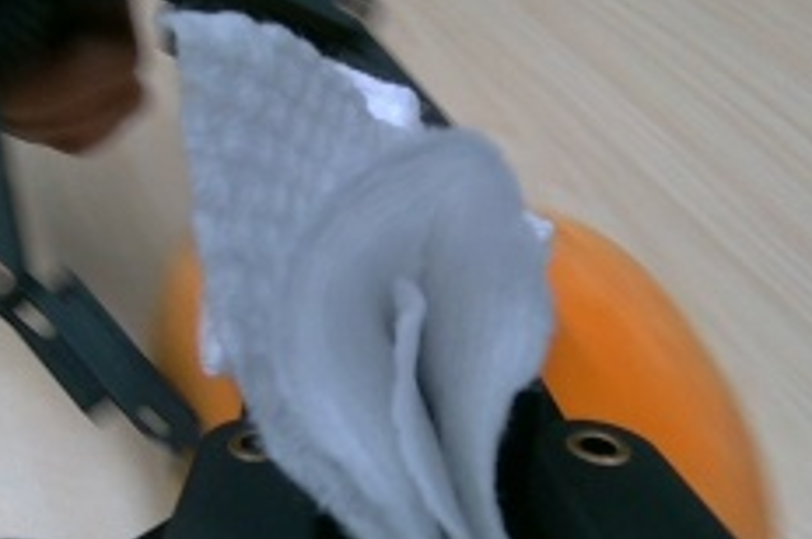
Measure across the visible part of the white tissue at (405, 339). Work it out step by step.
Physical size ≈ 3.4 cm
Edges: (223, 364), (550, 321)
Size in pixels = √((550 − 223)² + (364 − 321)²) = 330 px
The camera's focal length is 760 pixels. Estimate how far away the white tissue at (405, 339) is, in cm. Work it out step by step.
Depth = focal length × physical size ÷ size in pixels = 760 × 3.4 ÷ 330 = 7.8 cm
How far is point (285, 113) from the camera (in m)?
0.083
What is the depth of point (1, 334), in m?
0.259
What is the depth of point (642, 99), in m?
0.338
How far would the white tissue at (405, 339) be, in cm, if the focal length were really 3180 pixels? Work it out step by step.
Depth = focal length × physical size ÷ size in pixels = 3180 × 3.4 ÷ 330 = 32.8 cm
